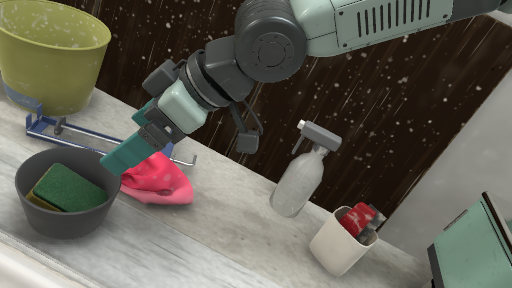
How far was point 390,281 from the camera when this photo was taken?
690mm

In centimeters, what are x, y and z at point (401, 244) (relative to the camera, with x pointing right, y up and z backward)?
(59.2, -40.9, -133.8)

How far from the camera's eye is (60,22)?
2.356 ft

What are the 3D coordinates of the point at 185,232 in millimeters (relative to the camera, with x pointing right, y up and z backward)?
(-126, -158, -587)

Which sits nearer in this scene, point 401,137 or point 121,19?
point 401,137

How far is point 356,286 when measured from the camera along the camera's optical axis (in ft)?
2.11

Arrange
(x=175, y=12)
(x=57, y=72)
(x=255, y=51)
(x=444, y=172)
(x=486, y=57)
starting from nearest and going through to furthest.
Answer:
(x=255, y=51), (x=57, y=72), (x=486, y=57), (x=175, y=12), (x=444, y=172)

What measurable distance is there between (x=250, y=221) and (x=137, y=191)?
0.23m

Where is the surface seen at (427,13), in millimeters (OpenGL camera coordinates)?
(160, 122, -307)

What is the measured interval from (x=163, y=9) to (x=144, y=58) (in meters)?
0.18

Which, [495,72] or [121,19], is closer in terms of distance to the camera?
[495,72]

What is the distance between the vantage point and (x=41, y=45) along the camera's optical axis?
0.56 m

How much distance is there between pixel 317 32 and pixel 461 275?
537 mm

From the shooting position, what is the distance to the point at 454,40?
3.018ft

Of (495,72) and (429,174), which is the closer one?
(495,72)

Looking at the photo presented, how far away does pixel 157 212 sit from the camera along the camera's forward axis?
59.6cm

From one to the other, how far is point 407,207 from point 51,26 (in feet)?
4.12

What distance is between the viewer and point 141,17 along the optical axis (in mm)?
1104

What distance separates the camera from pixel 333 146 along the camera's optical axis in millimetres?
624

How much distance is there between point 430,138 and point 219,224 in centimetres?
75.4

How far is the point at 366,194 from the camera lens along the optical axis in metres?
1.15

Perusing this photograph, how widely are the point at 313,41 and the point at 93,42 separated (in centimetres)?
59.9

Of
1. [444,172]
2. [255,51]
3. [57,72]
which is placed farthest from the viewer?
[444,172]
